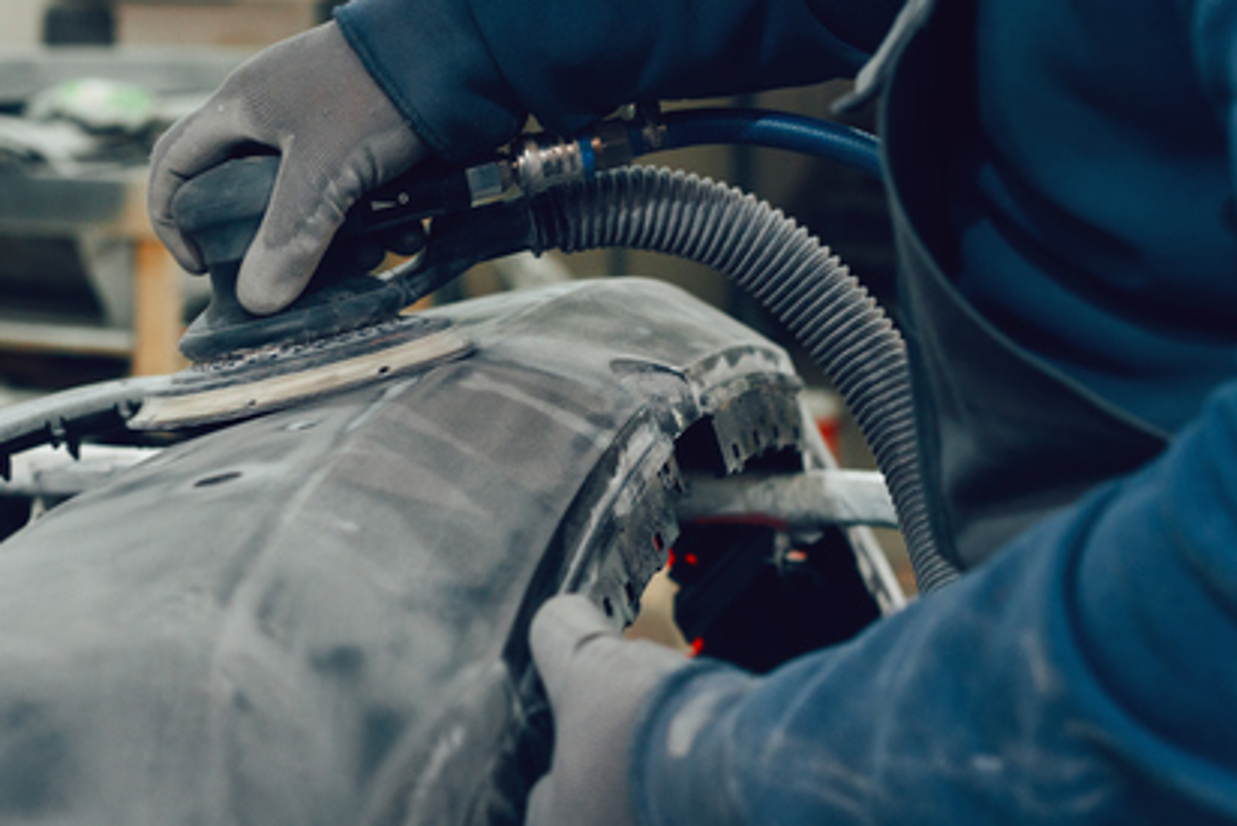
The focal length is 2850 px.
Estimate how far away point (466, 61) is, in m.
1.552
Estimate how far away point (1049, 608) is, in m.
1.200
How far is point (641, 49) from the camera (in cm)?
156.2
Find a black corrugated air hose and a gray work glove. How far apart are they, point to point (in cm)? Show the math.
Black corrugated air hose: at (776, 292), depth ≈ 168.2 cm
Gray work glove: at (589, 749), depth ≈ 129.7 cm
Gap across the image ≈ 25.1 cm
Depth gap = 168.2 - 129.7 = 38.5 cm
Total distance = sqrt(gap across the image^2 + depth gap^2) = sqrt(25.1^2 + 38.5^2) = 46.0 cm
